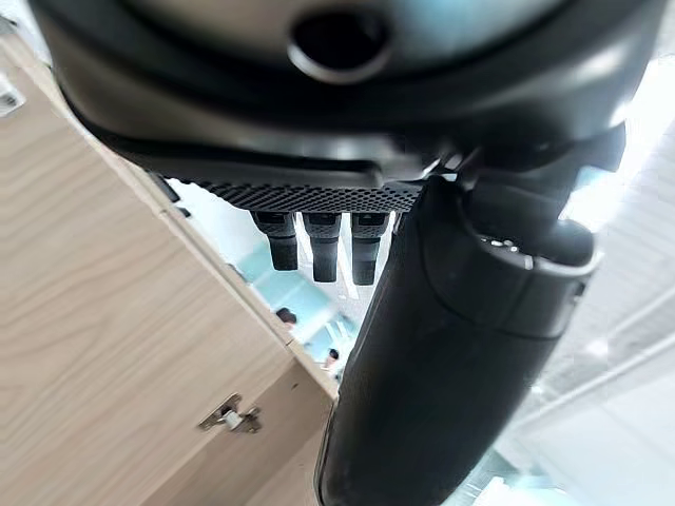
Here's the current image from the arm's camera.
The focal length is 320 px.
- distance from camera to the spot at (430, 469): 7.1 centimetres
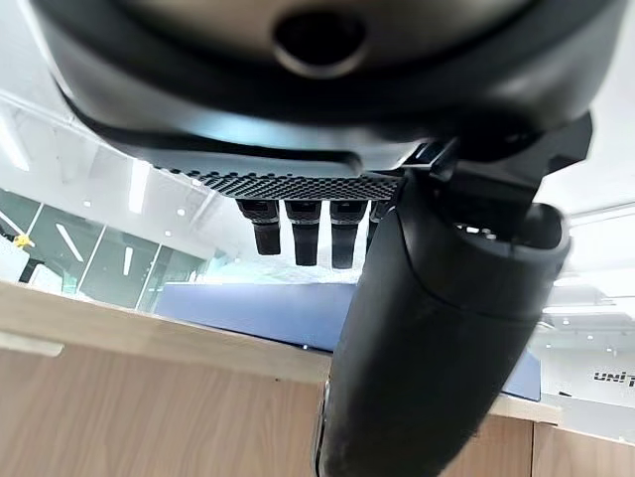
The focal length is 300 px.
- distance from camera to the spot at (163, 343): 13.3 centimetres
